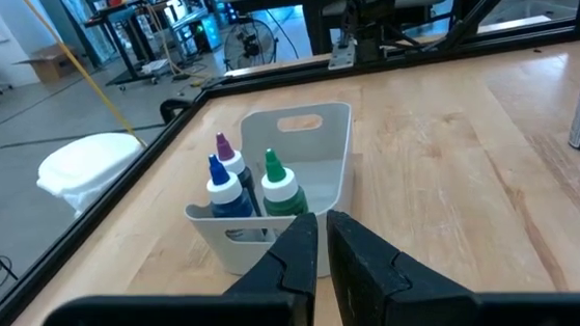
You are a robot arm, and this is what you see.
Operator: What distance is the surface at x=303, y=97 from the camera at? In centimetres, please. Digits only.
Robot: 67.8
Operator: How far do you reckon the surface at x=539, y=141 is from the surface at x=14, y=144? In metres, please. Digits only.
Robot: 4.273
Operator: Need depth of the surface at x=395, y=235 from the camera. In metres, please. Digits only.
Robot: 0.328
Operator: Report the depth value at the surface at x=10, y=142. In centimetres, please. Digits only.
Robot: 340.3
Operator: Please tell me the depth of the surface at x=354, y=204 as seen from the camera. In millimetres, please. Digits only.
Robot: 380
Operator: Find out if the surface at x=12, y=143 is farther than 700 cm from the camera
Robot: no
